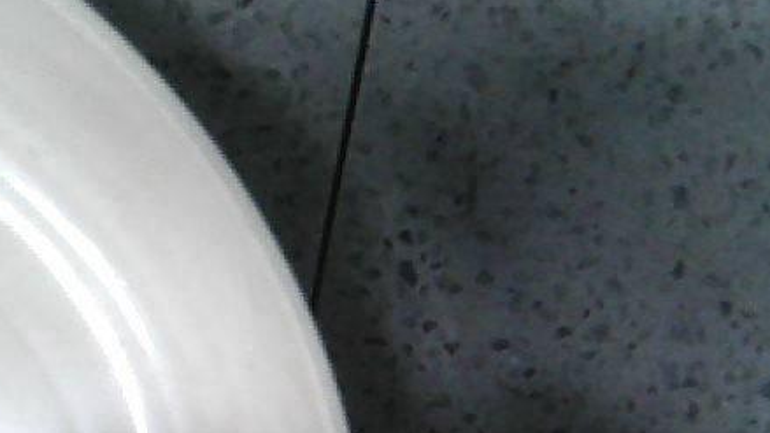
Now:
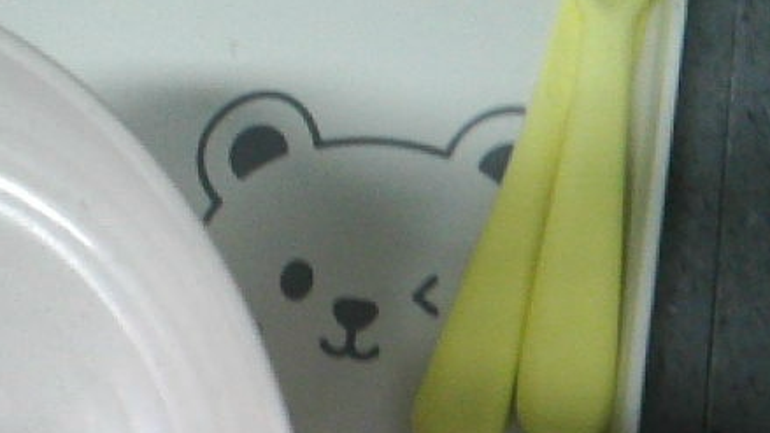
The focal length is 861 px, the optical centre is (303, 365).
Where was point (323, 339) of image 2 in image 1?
out of view
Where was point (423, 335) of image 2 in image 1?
out of view
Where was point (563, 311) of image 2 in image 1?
out of view
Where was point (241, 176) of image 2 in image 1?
out of view
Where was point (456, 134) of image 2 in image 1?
out of view
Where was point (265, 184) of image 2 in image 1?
out of view
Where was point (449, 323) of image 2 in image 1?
out of view
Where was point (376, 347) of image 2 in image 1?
out of view
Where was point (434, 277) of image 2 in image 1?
out of view
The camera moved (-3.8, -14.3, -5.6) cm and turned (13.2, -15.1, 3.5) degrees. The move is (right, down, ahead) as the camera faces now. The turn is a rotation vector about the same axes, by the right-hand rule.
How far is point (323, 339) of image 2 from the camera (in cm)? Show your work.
In image 1: out of view, so can't triangulate
Estimated depth: about 22.9 cm
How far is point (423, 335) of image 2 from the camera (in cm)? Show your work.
In image 1: out of view, so can't triangulate
Estimated depth: about 22.3 cm
